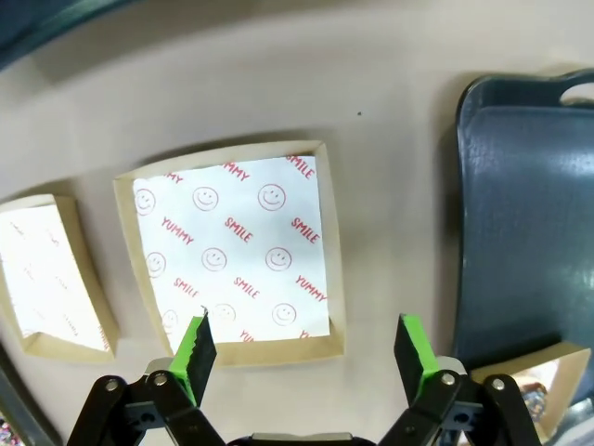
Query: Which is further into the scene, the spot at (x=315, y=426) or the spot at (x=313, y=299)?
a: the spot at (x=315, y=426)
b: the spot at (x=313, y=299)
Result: a
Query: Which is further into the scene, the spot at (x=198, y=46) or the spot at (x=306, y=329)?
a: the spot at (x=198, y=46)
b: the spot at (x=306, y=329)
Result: b
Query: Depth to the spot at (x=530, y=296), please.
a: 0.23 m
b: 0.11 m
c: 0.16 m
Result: a
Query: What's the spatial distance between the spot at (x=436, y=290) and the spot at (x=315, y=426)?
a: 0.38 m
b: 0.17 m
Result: b
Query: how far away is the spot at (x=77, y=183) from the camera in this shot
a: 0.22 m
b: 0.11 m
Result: a
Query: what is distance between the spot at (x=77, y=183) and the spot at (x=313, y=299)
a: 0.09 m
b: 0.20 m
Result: b
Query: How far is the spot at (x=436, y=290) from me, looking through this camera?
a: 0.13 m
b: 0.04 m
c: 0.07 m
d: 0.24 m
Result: d
